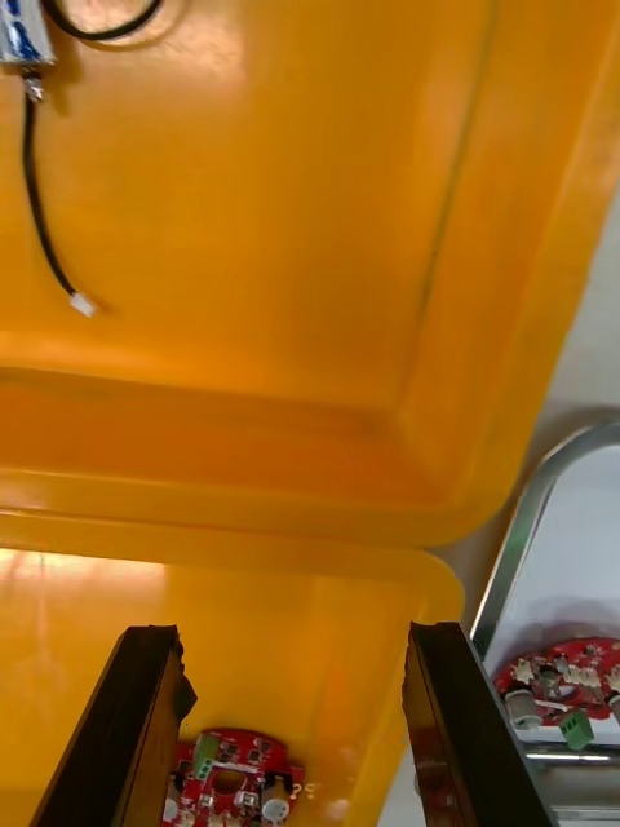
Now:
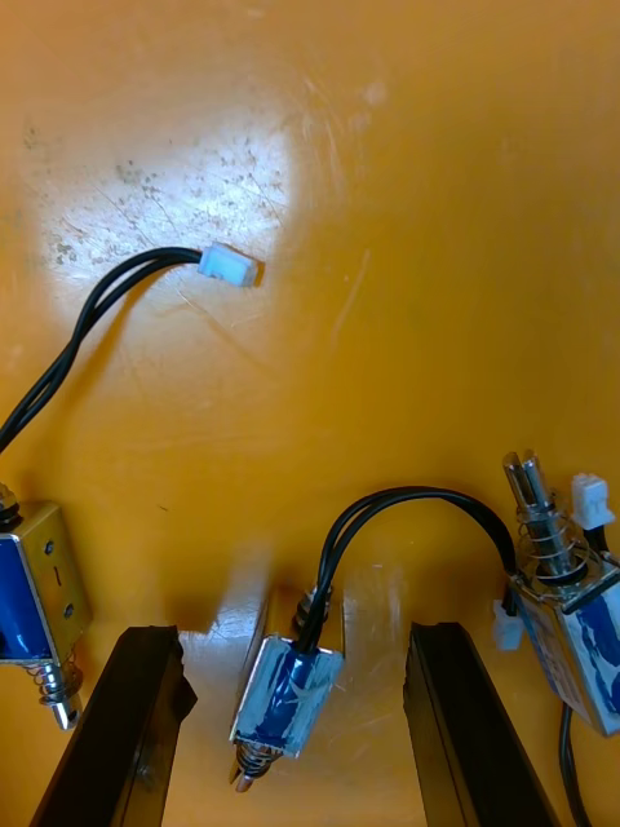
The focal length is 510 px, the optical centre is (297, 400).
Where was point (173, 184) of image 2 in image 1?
out of view
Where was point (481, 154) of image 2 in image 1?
out of view
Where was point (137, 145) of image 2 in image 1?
out of view
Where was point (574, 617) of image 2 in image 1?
out of view
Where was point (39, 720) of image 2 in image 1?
out of view
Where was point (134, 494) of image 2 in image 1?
out of view
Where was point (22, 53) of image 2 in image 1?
out of view
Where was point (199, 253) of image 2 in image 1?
out of view
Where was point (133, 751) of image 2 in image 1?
on the gripper
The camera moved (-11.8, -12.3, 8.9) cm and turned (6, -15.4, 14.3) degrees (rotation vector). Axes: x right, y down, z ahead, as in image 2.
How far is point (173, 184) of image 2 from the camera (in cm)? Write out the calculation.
Same point in image 1: out of view, so can't triangulate
Depth by eye ≈ 8.6 cm
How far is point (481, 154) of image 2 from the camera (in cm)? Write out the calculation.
Same point in image 1: out of view, so can't triangulate
Depth by eye ≈ 8.1 cm
